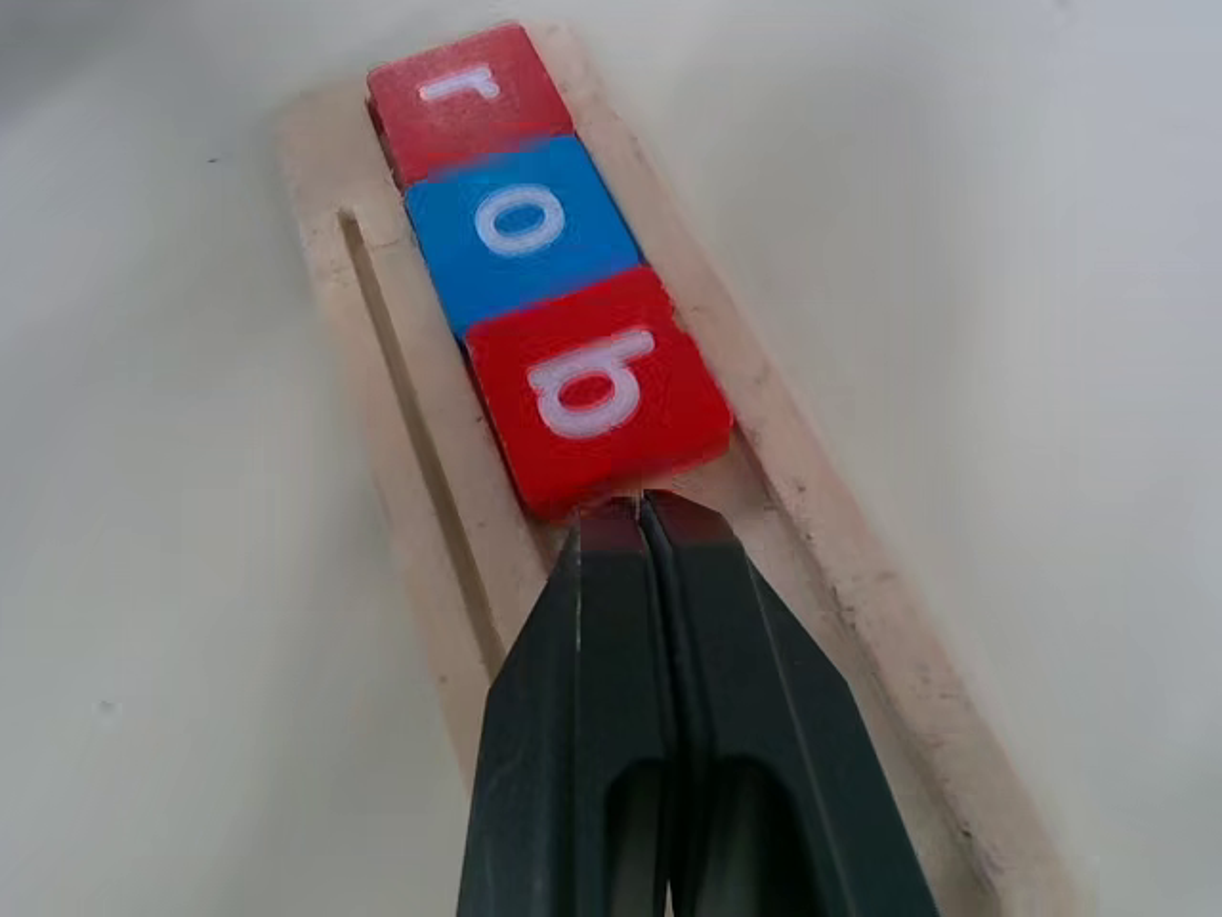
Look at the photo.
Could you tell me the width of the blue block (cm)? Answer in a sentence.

To fit around the blue block, the fingers should spread 3.1 cm.

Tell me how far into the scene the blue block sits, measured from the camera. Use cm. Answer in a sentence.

From the viewpoint of this photo, the blue block is 11.8 cm away.

